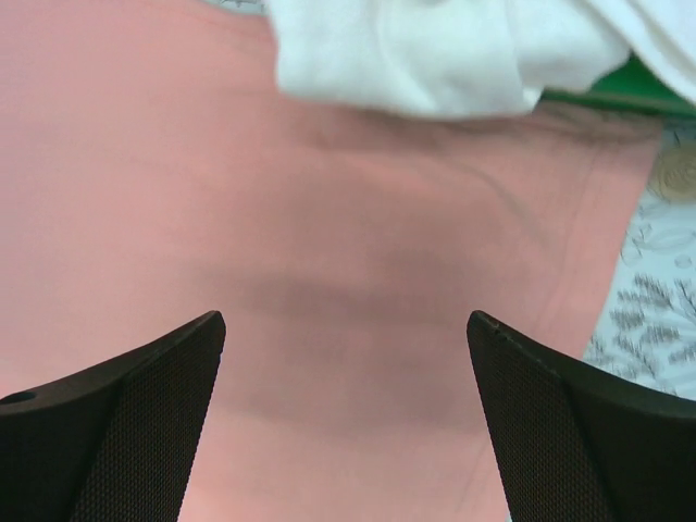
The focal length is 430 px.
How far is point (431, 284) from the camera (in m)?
0.21
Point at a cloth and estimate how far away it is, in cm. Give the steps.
Location: (450, 59)
Edges: (277, 59), (625, 59)
Size in pixels = 625 - 277 = 348 px
Physical size ≈ 9.2 cm
Depth = focal length * physical size / size in pixels = 430 * 9.2 / 348 = 11.4 cm
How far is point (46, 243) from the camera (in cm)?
23.0
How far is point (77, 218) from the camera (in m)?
0.23
